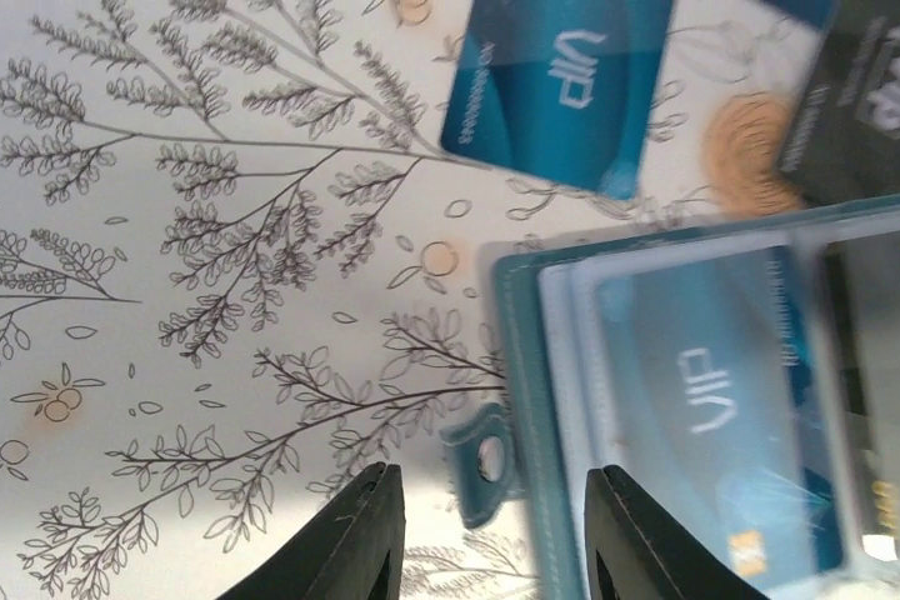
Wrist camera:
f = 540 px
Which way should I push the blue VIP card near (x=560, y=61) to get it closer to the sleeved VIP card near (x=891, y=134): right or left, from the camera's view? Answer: right
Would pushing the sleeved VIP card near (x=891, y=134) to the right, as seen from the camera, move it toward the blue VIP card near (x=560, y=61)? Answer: no
